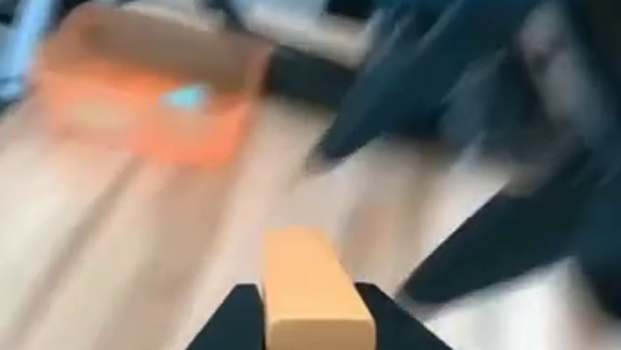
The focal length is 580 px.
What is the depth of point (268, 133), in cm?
56.0
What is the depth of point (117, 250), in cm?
44.2
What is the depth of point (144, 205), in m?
0.478
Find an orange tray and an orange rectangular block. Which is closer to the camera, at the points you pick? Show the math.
Orange tray: pixel (148, 81), depth ≈ 57.6 cm
Orange rectangular block: pixel (320, 323), depth ≈ 7.9 cm
Comparison: 7.9 < 57.6
Answer: orange rectangular block
